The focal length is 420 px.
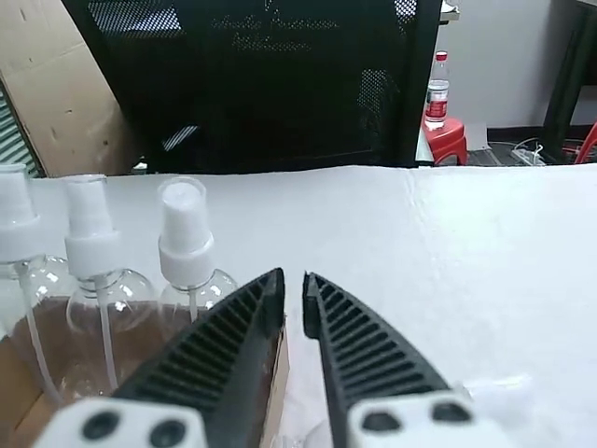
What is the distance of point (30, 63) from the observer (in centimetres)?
105.1

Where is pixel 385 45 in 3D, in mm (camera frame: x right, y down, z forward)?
(92, -207, 489)

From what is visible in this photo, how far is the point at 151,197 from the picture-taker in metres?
0.47

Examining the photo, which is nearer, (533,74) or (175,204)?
(175,204)

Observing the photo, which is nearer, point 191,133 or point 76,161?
point 191,133

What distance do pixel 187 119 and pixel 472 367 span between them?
0.48m

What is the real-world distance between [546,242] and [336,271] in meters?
0.20

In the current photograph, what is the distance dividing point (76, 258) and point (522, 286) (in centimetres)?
32.0

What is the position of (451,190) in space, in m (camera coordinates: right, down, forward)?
(0.163, -0.038, 0.475)

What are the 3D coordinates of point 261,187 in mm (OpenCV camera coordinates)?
(-52, -43, 488)

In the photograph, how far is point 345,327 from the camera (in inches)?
4.16

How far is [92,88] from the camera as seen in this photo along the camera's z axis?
134.8cm

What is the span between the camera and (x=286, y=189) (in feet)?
1.58

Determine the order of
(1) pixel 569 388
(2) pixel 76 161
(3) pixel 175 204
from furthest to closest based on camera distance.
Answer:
(2) pixel 76 161 > (1) pixel 569 388 > (3) pixel 175 204

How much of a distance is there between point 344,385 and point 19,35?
1.25 m

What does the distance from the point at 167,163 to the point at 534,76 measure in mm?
1844

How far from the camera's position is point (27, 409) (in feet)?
0.81

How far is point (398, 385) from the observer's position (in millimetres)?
86

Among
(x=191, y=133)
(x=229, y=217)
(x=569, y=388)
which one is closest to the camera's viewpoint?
(x=569, y=388)

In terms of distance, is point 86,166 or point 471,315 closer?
point 471,315

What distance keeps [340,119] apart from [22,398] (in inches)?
18.27

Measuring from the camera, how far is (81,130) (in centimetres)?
128.5

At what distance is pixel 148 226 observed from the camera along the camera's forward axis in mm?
425
